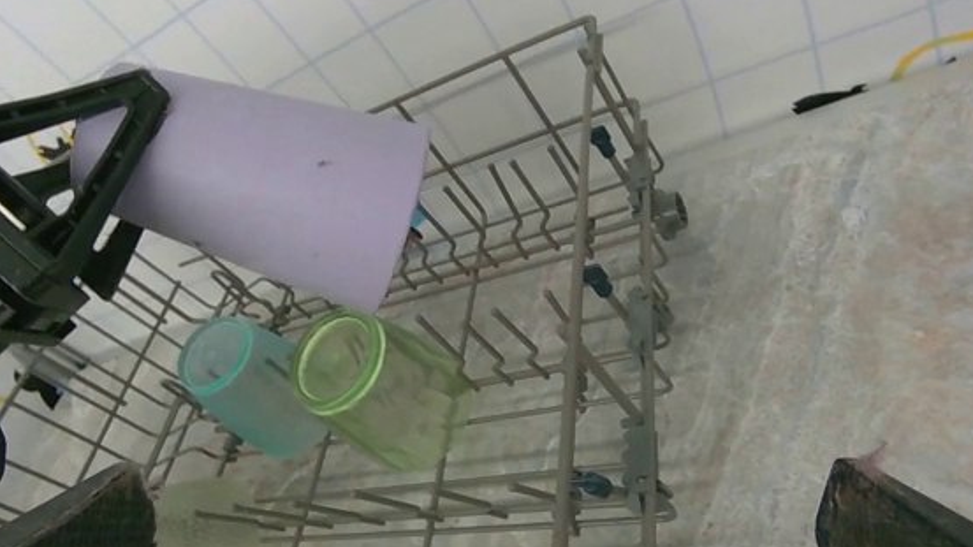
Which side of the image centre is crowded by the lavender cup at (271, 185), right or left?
left
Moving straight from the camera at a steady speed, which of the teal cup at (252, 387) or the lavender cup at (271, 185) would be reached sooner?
the lavender cup
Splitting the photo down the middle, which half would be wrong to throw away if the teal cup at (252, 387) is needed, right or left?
left
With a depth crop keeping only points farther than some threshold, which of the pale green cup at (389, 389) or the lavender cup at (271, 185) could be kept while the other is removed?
the pale green cup
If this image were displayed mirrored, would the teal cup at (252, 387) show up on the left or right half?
right
